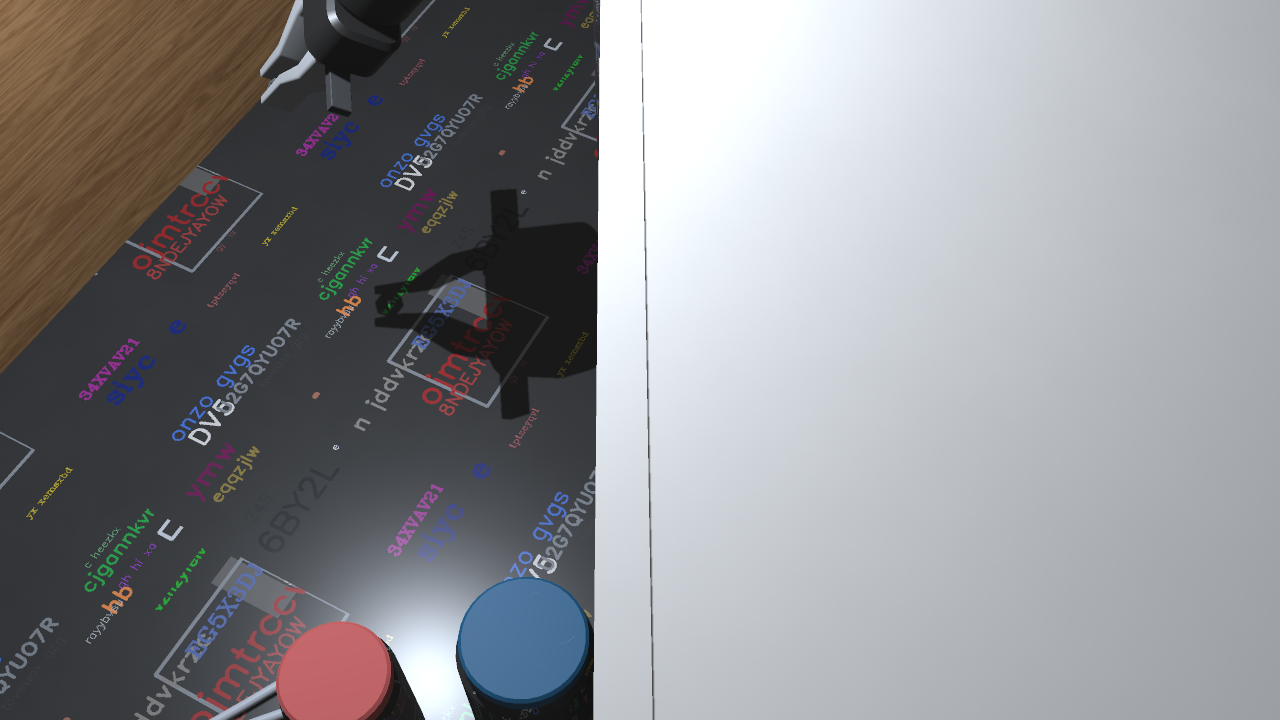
Is the jar at pixel (527, 653) further away from the camera than the point at (1136, 309)? Yes
Is the point at (922, 370) further away from the camera than the point at (350, 708)? No
Is the point at (1205, 553) further away from the camera than the point at (374, 236)? No
Next, the distance between the point at (350, 708) and the jar at pixel (527, 653). (in mm) About 103 mm
